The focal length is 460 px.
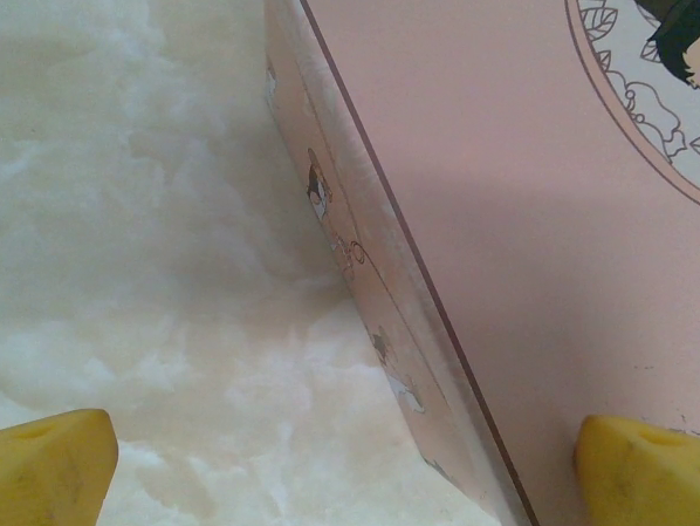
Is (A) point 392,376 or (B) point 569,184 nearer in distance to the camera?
(B) point 569,184

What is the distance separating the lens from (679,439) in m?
0.08

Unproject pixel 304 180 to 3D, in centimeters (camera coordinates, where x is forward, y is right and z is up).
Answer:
(18.1, -1.8, 3.2)

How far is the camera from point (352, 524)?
166 mm

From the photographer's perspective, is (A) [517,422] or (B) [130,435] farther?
(B) [130,435]

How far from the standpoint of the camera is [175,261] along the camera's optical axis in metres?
0.17

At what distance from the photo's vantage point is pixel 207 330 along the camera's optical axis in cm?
16.9

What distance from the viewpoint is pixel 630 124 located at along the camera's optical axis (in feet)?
0.39

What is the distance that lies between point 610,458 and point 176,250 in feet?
0.49

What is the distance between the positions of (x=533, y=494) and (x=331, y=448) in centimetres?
8.7

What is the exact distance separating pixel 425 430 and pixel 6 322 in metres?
0.15

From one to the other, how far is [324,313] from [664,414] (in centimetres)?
11.0

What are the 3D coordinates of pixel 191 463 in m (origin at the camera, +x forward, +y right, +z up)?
(0.161, -0.056, -0.071)

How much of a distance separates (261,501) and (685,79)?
7.26 inches

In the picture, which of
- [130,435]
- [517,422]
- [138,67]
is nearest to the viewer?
[517,422]

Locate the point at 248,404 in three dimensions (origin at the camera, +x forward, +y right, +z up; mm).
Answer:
(167, -37, -52)

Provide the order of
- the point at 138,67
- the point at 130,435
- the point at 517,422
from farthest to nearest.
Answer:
the point at 138,67
the point at 130,435
the point at 517,422

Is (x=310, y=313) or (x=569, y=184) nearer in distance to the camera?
(x=569, y=184)

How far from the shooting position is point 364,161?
0.365ft

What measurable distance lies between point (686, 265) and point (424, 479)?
11.4 centimetres

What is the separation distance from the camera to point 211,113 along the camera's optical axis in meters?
0.18

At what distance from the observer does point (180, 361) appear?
0.17 metres

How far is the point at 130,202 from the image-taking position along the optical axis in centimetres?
17.3
